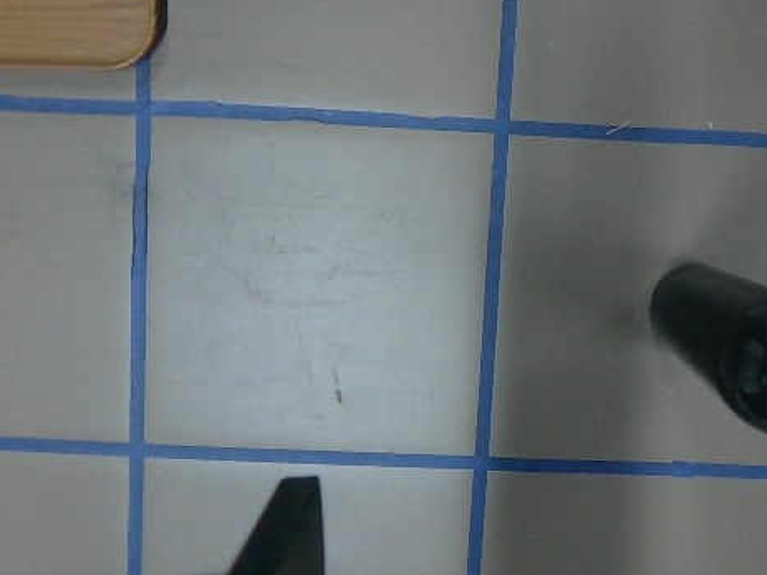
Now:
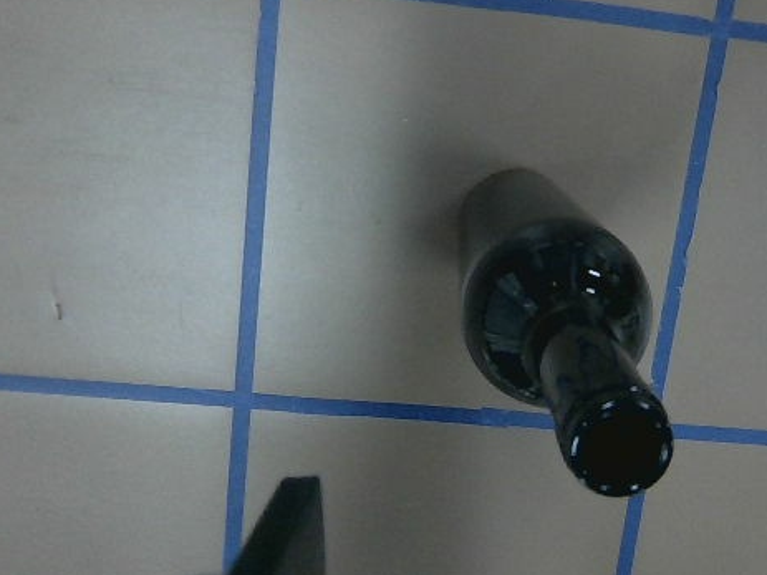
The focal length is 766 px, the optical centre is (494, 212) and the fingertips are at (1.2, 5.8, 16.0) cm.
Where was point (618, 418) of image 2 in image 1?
out of view
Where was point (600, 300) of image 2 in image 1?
out of view
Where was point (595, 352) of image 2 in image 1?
out of view
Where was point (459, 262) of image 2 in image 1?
[661, 340]
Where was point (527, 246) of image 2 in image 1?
[761, 319]
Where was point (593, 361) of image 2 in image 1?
out of view
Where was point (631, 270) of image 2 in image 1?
out of view
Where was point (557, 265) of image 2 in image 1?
out of view
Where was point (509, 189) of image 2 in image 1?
[698, 280]
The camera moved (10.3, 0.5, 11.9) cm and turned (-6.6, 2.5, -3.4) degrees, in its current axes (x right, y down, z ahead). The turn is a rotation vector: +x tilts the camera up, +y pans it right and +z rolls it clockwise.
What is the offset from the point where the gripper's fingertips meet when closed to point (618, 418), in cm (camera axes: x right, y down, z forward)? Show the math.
Same point in image 1: out of view, so can't triangulate
Depth ≈ 18.6 cm
Right of the camera = (x - centre x) · depth / focal length = (618 - 494) · 18.6 / 766 = 3.0 cm
Down from the camera = (y - centre y) · depth / focal length = (418 - 212) · 18.6 / 766 = 5.0 cm
Offset = (right, down, depth) - fingertips = (3.0, 5.0, 18.6) - (1.2, 5.8, 16.0) = (1.8, -0.8, 2.6) cm
Would closing now pinch that exact spot? no
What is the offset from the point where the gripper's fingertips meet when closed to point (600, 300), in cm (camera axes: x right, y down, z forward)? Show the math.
Same point in image 1: out of view, so can't triangulate
Depth ≈ 26.2 cm
Right of the camera = (x - centre x) · depth / focal length = (600 - 494) · 26.2 / 766 = 3.6 cm
Down from the camera = (y - centre y) · depth / focal length = (300 - 212) · 26.2 / 766 = 3.0 cm
Offset = (right, down, depth) - fingertips = (3.6, 3.0, 26.2) - (1.2, 5.8, 16.0) = (2.4, -2.8, 10.2) cm
Would closing now pinch that exact spot? no
